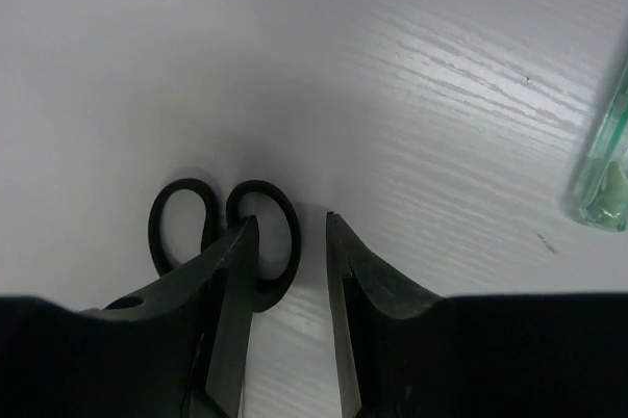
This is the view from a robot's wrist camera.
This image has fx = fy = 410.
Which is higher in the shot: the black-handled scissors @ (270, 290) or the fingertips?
The fingertips.
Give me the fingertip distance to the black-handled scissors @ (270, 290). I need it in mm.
27 mm.
